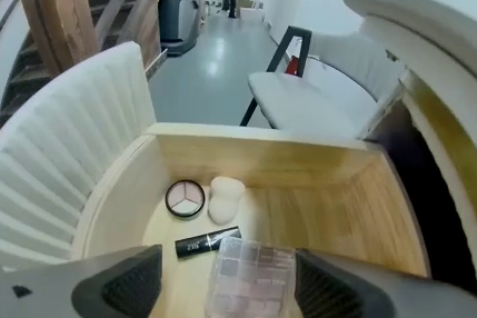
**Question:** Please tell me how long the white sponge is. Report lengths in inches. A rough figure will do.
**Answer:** ~2 in

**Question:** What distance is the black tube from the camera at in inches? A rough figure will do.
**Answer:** ~7 in

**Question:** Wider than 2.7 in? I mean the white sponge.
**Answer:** nope

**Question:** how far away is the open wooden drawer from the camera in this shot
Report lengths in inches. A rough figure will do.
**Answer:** ~7 in

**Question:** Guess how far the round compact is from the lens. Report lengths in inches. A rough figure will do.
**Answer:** ~8 in

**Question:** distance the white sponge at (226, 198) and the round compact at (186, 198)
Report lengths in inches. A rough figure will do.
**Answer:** ~2 in

